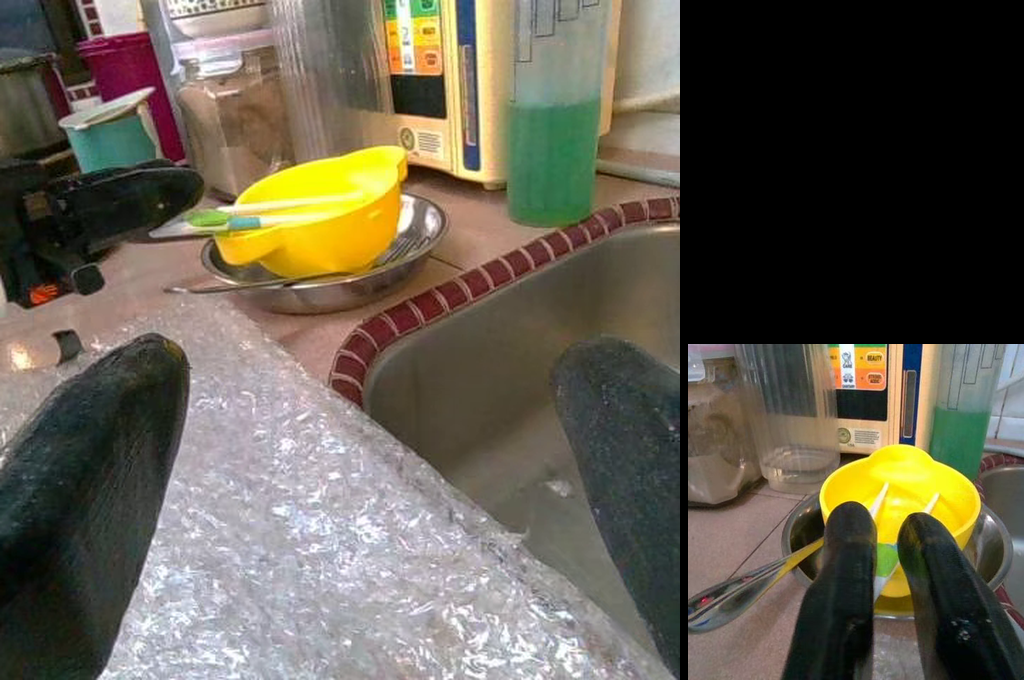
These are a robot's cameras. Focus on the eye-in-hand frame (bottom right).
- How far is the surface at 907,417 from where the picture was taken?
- 30.5 cm
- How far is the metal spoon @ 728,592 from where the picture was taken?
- 13.7 cm
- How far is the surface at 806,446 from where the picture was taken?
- 30.8 cm
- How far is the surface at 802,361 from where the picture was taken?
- 26.7 cm
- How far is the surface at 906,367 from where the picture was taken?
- 27.9 cm
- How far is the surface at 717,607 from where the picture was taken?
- 13.0 cm
